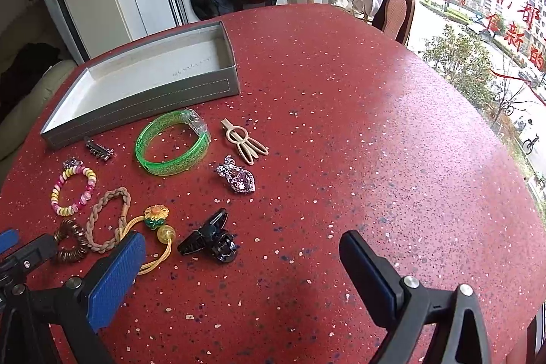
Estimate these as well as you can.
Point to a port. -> not in this picture
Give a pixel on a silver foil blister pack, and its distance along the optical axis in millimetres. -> not in the image
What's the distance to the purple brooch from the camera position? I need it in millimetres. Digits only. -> 175
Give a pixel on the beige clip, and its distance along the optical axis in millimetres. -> (244, 140), 202 mm
